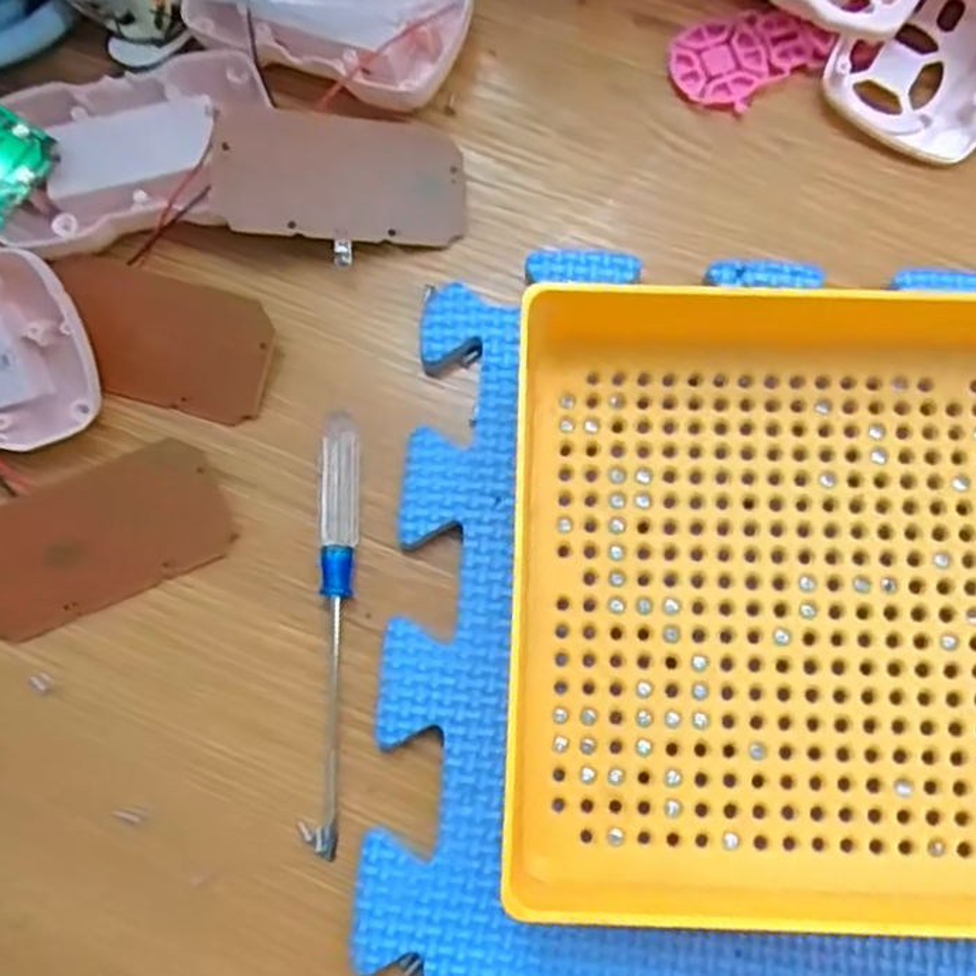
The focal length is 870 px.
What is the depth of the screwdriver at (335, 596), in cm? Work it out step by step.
Edges: (343, 415), (323, 859)
Physical size across the view ~ 12.4 cm
Size in the image = sqrt((343 - 323)**2 + (859 - 415)**2) = 444 px
Depth = focal length * physical size / size in the image = 870 * 12.4 / 444 = 24.3 cm
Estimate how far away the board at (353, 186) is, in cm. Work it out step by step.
Edges: (210, 165), (466, 192)
Physical size across the view ~ 8.0 cm
Size in the image = sqrt((466 - 210)**2 + (192 - 165)**2) = 257 px
Depth = focal length * physical size / size in the image = 870 * 8.0 / 257 = 27.1 cm
